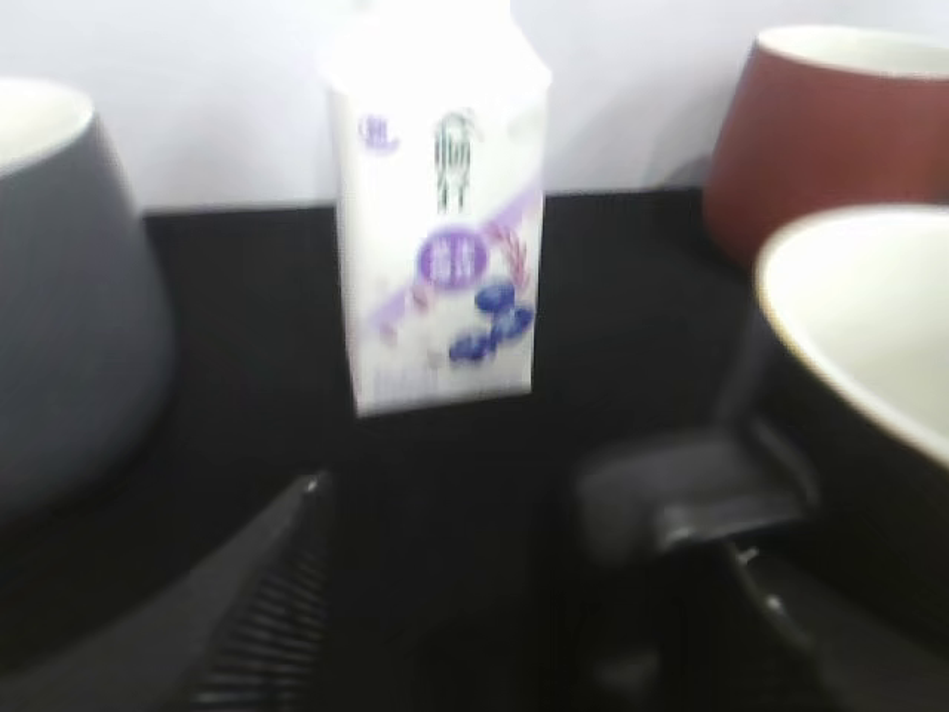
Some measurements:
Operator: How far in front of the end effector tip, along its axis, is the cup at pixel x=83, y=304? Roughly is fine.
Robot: 5 cm.
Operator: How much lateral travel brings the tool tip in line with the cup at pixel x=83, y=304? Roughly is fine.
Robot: 9 cm left.
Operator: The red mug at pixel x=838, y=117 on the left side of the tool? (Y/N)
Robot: N.
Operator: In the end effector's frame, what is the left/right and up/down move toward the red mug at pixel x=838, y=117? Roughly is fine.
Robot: 12 cm right, then 5 cm up.
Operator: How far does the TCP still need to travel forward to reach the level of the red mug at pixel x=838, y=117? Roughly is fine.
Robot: 16 cm.
